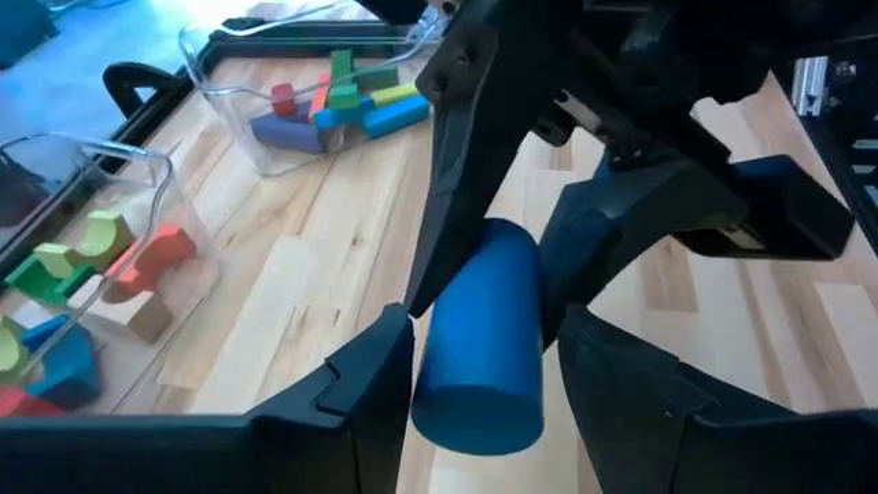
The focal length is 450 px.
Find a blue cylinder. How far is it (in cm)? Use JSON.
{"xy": [476, 404], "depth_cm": 9.5}
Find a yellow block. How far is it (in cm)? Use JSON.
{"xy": [388, 95], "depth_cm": 50.4}
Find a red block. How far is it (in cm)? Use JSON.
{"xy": [281, 91], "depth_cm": 52.5}
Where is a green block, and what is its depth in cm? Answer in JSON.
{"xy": [343, 93], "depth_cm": 46.9}
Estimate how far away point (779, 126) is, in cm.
44.9
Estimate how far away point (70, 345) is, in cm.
32.4
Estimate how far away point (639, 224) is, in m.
0.133
